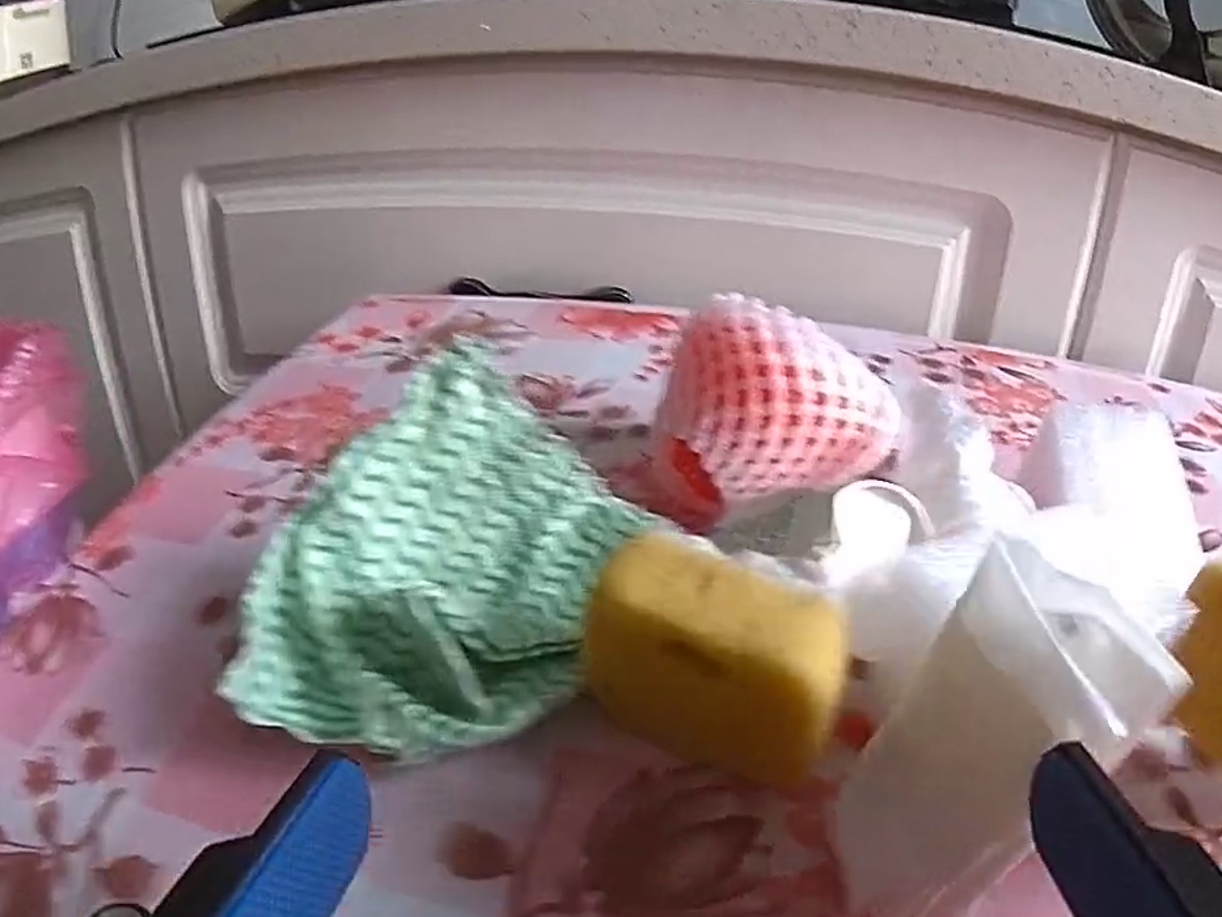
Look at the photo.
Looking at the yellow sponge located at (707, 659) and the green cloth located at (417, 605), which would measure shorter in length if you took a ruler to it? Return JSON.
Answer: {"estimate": "yellow sponge"}
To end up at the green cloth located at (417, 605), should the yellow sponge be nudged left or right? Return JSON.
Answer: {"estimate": "left"}
